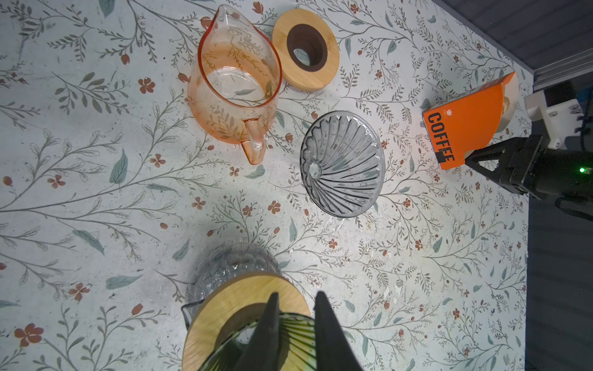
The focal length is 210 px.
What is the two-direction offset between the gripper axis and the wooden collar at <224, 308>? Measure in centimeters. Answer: 5.3 cm left and 5.9 cm down
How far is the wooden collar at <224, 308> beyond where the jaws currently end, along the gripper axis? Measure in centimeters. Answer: approximately 4.0 cm
